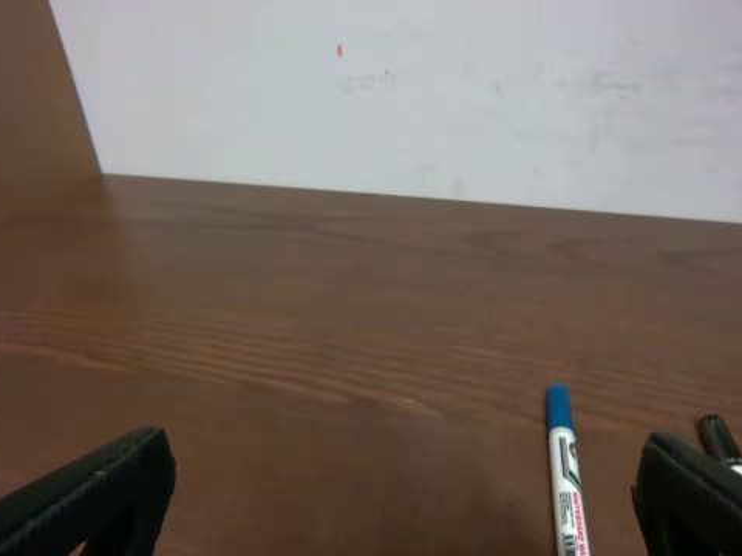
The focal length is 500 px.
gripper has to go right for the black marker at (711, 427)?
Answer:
yes
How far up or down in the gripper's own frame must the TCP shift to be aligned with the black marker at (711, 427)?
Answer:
down by 14.2cm
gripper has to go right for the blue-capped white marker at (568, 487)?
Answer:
yes
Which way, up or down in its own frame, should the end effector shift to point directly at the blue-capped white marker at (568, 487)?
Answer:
down
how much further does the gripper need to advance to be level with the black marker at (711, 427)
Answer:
approx. 16.3cm
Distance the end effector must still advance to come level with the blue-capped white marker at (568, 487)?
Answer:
approx. 11.6cm
